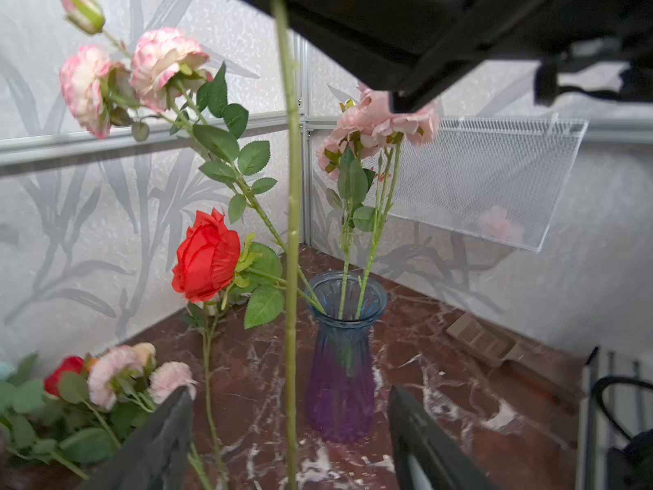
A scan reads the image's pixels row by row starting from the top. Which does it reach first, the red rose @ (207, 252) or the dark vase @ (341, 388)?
The red rose
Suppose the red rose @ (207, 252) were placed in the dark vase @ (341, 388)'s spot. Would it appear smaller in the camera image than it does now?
Yes
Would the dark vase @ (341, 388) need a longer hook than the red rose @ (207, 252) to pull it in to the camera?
Yes
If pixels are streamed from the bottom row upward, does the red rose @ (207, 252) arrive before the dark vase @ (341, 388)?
No
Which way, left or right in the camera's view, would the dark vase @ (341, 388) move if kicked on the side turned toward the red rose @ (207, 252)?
Right
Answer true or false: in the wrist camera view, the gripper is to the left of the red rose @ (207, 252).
False
